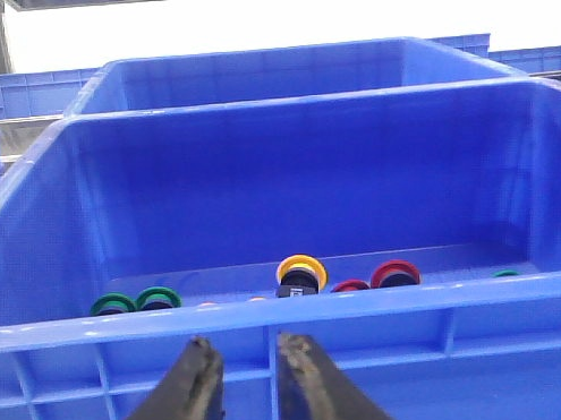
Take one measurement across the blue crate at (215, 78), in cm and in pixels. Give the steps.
Real span ≈ 42.6 cm
Opposite edges: (83, 89), (475, 57)
Span in pixels = √((475 − 83)² + (89 − 57)²) = 393 px
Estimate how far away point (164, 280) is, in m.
0.534
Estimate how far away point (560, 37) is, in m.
2.142
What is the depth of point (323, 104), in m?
0.480
